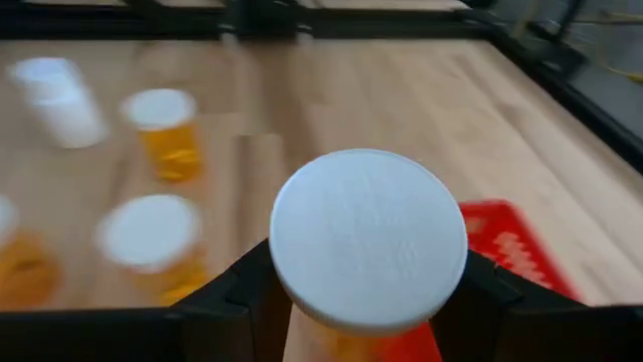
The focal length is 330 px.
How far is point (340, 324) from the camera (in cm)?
6.2
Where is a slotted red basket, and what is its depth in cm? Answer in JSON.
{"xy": [503, 239], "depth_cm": 21.8}
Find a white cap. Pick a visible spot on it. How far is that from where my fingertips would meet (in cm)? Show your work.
Where the fingertips would meet: pixel (359, 238), depth ~ 10.9 cm
White cap: pixel (369, 231), depth ~ 7.2 cm
Forward = object depth - fingertip depth = 7.2 - 10.9 = -3.7 cm
Right of the fingertips ~ -0.1 cm
Down from the fingertips ~ -0.8 cm
Distance = sqrt(forward**2 + right**2 + down**2) = sqrt((-3.7)**2 + (-0.1)**2 + (-0.8)**2) = 3.8 cm
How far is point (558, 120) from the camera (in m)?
0.39
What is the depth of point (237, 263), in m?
0.08
